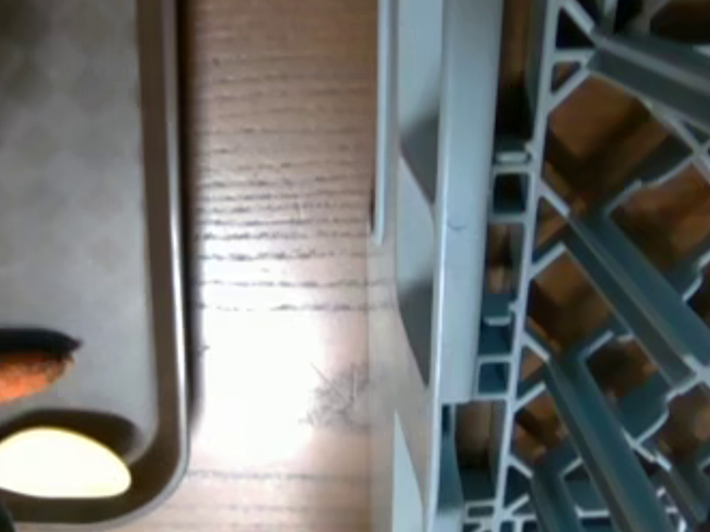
1. If you stretched a string from the spot at (520,524) straight to the spot at (116,307), how long would it be? Measure in millimeters. Return JSON.
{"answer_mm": 175}
2. If you stretched a string from the spot at (642,119) straight to the spot at (245,438), how long would it be? Measure in millimeters. Return JSON.
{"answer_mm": 180}
3. If you stretched a string from the spot at (689,269) straight to the spot at (153,101), how long would it be? Measure in millimeters. Return JSON.
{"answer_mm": 175}
4. What's the range from the camera to the spot at (245,438)? Measure in millimeters. Return JSON.
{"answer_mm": 269}
5. please estimate depth for the spot at (153,101)
Measure in millimeters. Return JSON.
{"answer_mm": 206}
6. How far is the spot at (116,307) from me, looking through this camera? Measure in millimeters. Return JSON.
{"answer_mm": 237}
7. Compared with the spot at (520,524), is the spot at (642,119) farther from the camera? Return JSON.
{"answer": false}
